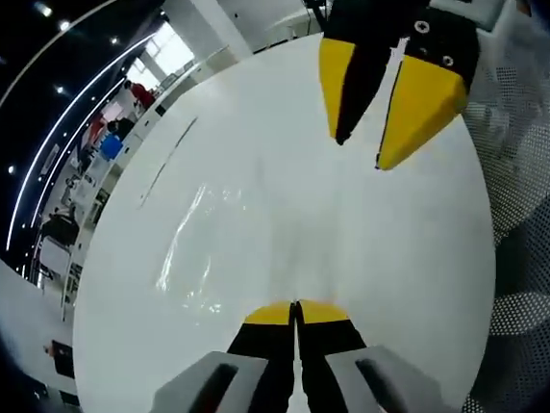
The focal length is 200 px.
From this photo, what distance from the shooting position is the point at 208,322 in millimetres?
184

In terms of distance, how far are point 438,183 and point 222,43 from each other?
437.6cm

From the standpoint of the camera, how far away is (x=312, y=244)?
175 mm

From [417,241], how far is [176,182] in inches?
15.93

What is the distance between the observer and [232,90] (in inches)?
20.68

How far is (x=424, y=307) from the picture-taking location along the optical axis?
0.335 ft

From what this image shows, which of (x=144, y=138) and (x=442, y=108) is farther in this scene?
(x=144, y=138)

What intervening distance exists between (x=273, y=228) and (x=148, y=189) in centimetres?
41.6

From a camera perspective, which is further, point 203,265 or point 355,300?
point 203,265

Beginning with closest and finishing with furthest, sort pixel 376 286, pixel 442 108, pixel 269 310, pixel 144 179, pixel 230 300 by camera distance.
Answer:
1. pixel 442 108
2. pixel 269 310
3. pixel 376 286
4. pixel 230 300
5. pixel 144 179

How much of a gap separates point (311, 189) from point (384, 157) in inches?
5.14

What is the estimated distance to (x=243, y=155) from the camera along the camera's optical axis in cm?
29.9

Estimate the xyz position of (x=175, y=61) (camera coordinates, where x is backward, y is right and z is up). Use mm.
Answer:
(-3514, -2459, 3440)

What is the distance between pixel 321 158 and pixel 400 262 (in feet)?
0.46

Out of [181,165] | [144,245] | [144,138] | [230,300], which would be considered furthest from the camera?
[144,138]

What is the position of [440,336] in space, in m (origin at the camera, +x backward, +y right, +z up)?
(-0.083, 0.113, -0.091)

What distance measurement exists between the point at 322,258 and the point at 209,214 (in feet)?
0.56

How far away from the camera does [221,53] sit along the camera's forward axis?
109.52 inches

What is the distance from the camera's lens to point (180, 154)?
0.45 meters

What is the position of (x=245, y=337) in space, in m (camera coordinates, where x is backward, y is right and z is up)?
(-0.074, -0.014, -0.056)

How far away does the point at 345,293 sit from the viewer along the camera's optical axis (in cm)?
13.9

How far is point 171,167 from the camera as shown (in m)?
0.43

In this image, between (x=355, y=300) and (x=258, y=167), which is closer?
(x=355, y=300)
